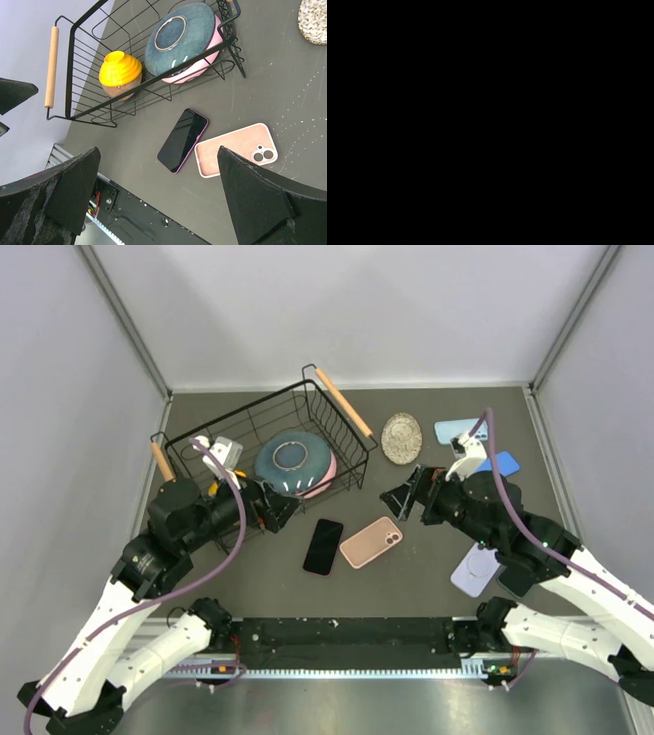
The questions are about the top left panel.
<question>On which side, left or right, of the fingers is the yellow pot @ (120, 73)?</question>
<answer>Left, as far as I can tell.</answer>
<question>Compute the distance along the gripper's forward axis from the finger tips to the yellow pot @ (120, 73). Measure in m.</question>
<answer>Approx. 0.355 m.</answer>
